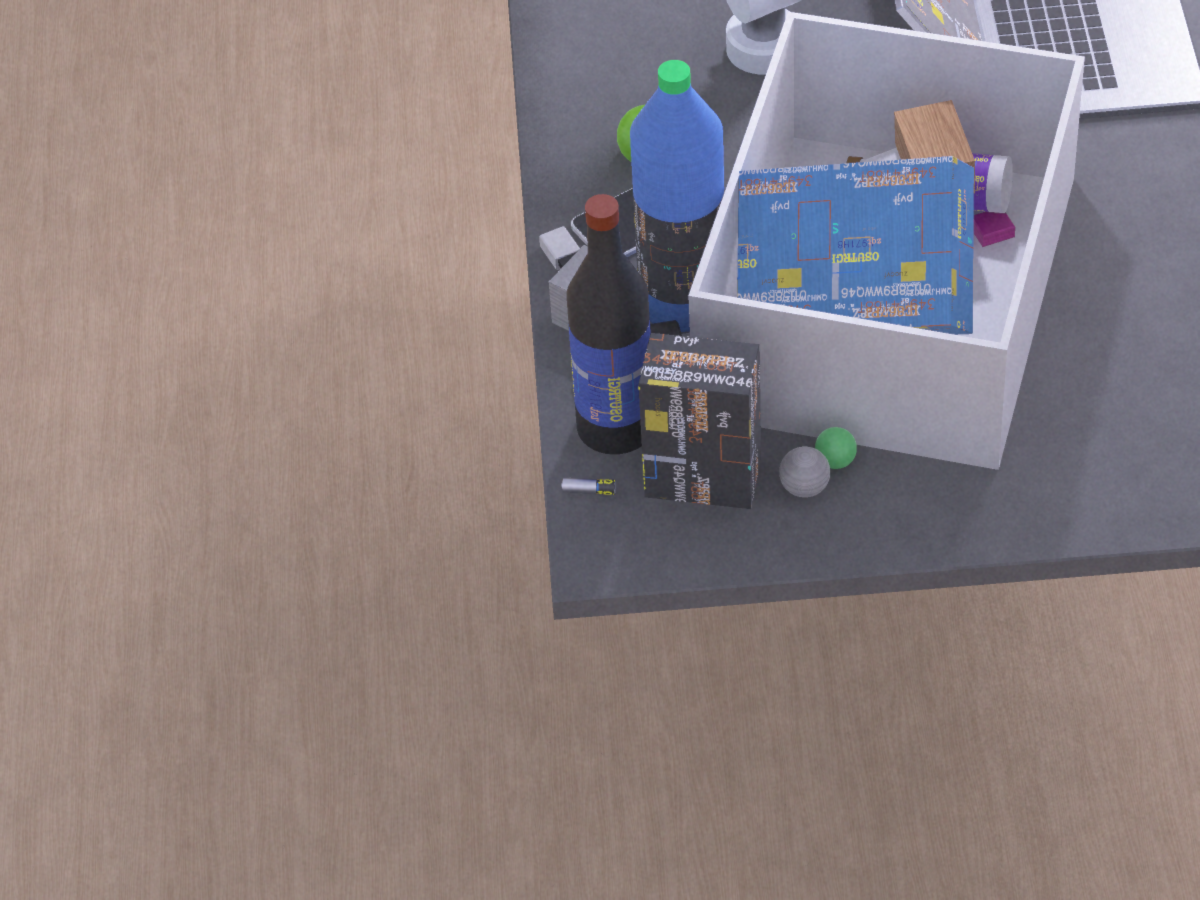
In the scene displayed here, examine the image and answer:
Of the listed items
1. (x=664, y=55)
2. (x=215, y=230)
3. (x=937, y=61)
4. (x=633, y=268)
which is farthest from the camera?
(x=215, y=230)

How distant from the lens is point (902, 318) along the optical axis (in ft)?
10.19

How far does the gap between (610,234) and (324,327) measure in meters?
1.48

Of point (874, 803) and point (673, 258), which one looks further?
point (874, 803)

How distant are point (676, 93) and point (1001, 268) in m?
0.43

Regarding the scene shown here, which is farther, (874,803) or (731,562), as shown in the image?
(874,803)

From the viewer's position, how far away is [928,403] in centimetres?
311.5

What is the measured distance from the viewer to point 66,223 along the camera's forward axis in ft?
15.01

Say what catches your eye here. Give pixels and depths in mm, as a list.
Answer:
- block (992,228): 3337 mm
- battery (589,486): 3153 mm

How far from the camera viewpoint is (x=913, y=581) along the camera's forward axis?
10.156 feet

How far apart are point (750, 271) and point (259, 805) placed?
110.3 cm

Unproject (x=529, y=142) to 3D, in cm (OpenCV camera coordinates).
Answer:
(-7.4, -32.2, 347.7)

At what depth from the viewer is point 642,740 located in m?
3.97

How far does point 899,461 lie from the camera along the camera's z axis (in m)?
3.17

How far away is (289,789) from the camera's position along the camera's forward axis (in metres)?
3.94

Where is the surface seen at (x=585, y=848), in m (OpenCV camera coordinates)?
(-0.017, 0.464, 3.871)

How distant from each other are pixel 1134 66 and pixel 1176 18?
0.09 metres

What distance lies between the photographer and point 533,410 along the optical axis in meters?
4.32
